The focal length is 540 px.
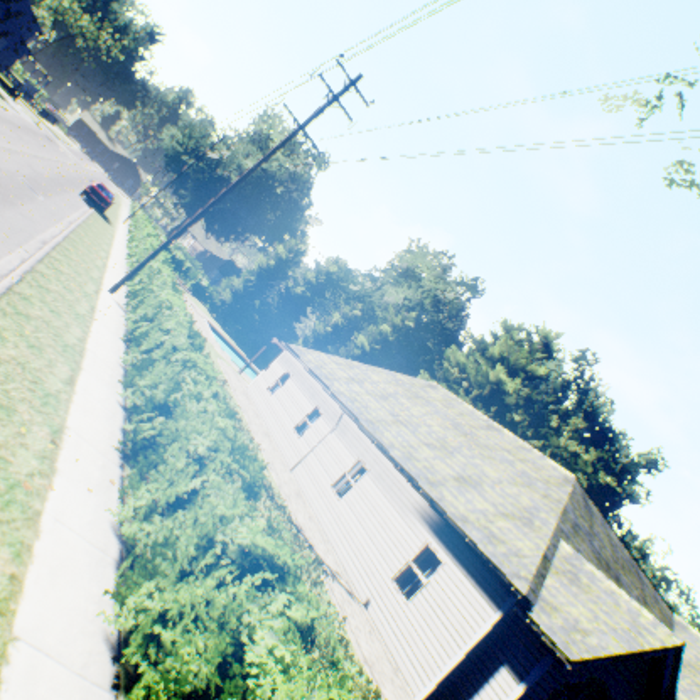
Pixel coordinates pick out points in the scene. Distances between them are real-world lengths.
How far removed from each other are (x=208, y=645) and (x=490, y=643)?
1083cm

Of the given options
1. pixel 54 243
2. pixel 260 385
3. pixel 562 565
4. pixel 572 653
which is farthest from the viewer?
pixel 260 385

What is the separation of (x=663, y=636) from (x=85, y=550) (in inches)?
521

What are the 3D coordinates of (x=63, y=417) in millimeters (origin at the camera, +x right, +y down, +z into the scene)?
(-4347, 991, 8076)

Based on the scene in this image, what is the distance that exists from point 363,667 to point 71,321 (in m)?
9.75

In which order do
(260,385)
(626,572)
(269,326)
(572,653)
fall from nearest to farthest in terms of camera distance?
1. (572,653)
2. (626,572)
3. (260,385)
4. (269,326)

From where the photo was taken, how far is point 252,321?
2174 inches

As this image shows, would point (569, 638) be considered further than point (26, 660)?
Yes

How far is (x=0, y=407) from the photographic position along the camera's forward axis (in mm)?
6764

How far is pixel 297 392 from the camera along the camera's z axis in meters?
27.0

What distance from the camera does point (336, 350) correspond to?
236 feet

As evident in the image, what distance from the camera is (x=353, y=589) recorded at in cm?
1635

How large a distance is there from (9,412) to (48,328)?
158 inches

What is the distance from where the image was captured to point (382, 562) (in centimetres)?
1668

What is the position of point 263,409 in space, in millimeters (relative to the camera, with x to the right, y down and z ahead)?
(-4485, 2911, 27904)

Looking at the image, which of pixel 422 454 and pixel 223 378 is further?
pixel 223 378

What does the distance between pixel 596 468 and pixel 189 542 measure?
267ft

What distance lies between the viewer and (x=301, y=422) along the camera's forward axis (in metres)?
24.9

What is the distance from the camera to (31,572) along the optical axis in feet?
16.9

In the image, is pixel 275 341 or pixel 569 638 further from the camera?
pixel 275 341

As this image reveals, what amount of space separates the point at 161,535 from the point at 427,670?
1002 cm

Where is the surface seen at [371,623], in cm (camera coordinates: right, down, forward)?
(53, 721, 1525)

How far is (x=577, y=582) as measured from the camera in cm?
1484
